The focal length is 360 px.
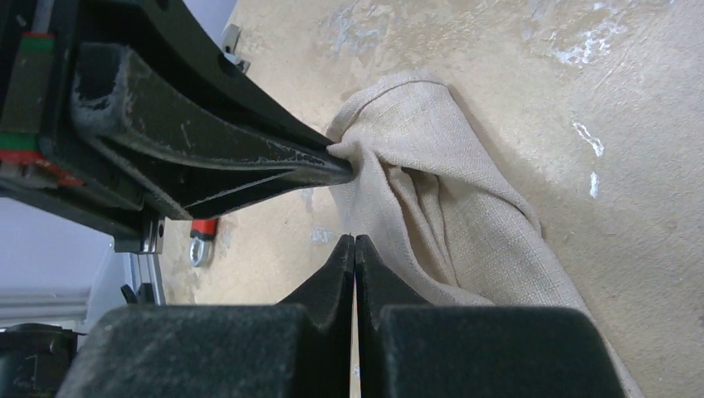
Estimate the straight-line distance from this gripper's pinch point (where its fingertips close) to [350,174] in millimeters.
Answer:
42

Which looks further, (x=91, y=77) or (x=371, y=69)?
(x=371, y=69)

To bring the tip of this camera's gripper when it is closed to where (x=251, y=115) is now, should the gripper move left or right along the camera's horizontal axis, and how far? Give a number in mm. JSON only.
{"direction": "left", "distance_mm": 39}

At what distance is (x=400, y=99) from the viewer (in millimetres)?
172

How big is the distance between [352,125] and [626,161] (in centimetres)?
11.9

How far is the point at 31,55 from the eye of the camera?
0.08 m

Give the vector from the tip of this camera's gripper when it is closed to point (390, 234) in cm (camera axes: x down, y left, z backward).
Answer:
(-0.2, -1.6, -1.0)

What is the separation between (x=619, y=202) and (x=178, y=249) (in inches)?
16.52

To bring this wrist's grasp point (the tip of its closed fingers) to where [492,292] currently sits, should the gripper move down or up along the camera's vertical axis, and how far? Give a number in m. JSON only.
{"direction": "down", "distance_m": 0.021}

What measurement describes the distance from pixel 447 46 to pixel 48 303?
76.9 centimetres

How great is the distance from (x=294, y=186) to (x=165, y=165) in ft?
0.22

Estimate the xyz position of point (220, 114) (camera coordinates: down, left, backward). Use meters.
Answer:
(-0.032, 0.049, -0.127)

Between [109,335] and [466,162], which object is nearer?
[109,335]

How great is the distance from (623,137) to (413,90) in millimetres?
87

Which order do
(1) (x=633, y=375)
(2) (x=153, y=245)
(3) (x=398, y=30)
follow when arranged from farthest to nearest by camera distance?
(3) (x=398, y=30)
(2) (x=153, y=245)
(1) (x=633, y=375)

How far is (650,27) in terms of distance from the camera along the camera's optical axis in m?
0.13

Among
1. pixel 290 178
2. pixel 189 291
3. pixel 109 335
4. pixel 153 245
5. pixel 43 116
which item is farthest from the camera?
pixel 189 291

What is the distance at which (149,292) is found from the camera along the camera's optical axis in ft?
1.44

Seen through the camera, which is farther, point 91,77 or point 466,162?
point 466,162

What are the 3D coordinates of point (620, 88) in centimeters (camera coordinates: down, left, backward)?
(-4.5, -10.0, -13.6)

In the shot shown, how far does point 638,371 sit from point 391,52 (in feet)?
0.65

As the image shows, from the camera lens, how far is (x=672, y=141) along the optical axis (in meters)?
0.12

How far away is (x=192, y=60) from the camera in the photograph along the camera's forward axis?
108 millimetres

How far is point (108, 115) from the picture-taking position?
0.08 meters

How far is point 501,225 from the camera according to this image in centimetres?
14.3

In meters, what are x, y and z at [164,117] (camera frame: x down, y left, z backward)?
(-0.023, 0.051, -0.095)

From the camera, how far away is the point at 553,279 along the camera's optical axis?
13.1 cm
